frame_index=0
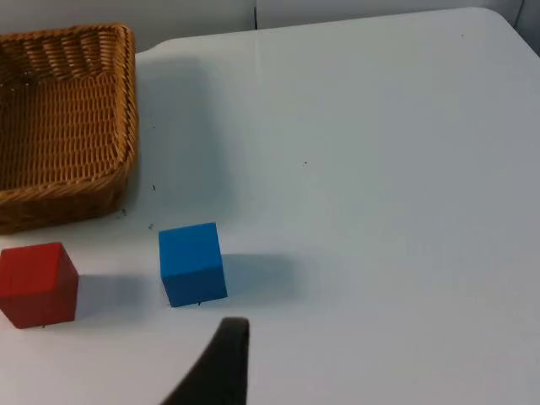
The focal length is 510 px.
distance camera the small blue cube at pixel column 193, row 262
42.1 cm.
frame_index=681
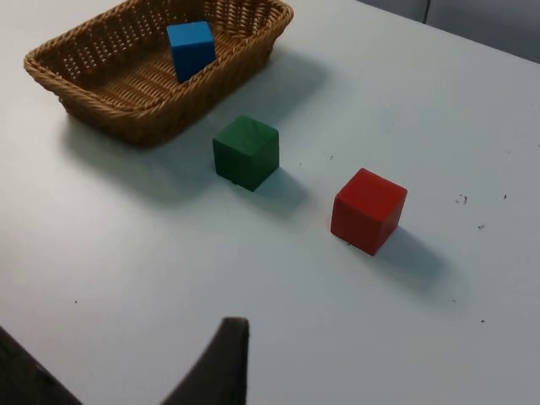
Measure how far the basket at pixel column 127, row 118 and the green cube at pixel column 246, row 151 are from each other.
12.4 cm.
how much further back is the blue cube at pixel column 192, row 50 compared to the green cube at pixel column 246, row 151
10.6 cm.
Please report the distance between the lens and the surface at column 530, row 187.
54.1 cm.
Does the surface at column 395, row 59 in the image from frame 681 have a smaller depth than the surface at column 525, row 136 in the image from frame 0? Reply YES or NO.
NO.
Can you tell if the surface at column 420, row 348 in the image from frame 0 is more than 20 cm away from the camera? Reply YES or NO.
YES.
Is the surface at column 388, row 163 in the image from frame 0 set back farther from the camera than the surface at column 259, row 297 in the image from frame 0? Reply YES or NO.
YES.
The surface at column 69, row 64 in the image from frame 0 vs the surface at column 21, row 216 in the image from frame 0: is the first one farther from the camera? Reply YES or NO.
YES.
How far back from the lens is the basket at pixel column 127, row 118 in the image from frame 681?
51.3 cm.
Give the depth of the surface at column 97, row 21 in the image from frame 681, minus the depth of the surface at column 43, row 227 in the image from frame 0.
11.8 cm.
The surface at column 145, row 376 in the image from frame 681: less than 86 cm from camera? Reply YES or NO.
YES.
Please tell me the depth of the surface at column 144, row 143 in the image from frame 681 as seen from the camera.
57.4 cm.
